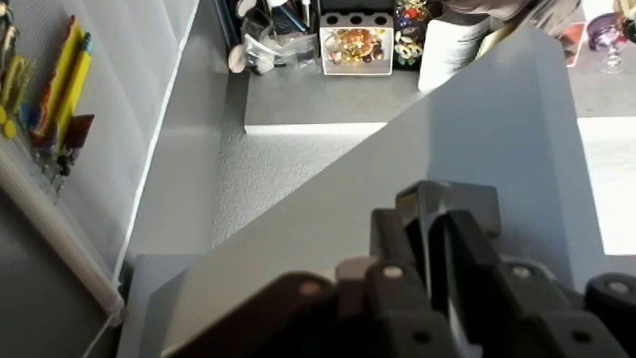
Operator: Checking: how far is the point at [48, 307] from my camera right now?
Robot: 390 millimeters.
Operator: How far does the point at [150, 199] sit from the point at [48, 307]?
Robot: 190 millimeters.
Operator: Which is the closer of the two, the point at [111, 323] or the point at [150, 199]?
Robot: The point at [111, 323].
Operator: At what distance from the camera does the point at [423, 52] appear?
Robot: 919 millimeters.
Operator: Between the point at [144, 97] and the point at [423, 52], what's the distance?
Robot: 500 millimeters.
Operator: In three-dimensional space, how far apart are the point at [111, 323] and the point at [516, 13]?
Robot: 586 millimeters.
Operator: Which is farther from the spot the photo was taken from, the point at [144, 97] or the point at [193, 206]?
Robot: The point at [193, 206].
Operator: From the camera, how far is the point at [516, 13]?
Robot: 731 millimeters.
